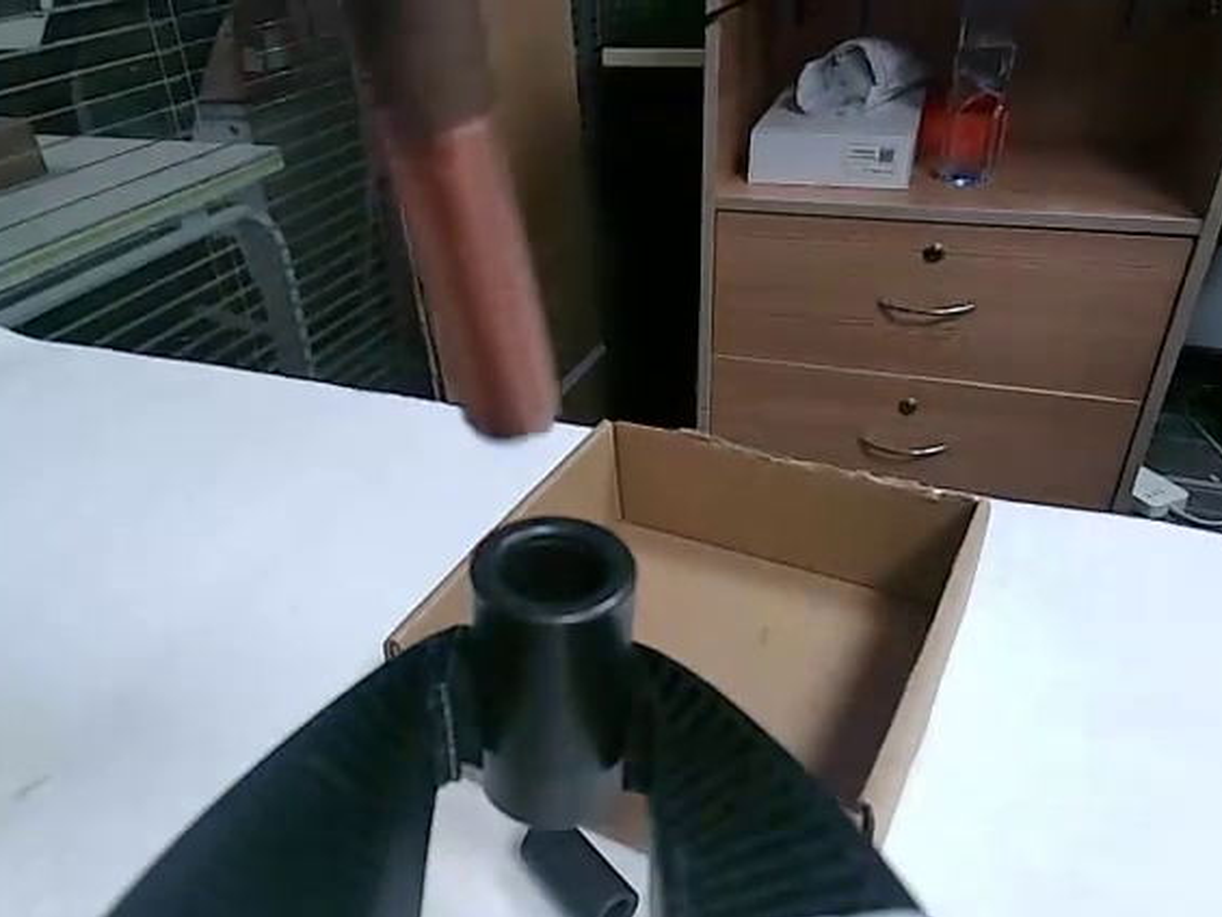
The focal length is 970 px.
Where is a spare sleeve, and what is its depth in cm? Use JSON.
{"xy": [580, 881], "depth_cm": 27.1}
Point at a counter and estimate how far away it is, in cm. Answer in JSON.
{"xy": [130, 539], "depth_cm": 45.0}
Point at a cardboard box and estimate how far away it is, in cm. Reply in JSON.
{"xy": [799, 489], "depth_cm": 38.0}
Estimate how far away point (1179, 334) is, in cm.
104.9
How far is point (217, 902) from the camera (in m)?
0.083
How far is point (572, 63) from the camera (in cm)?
139.4
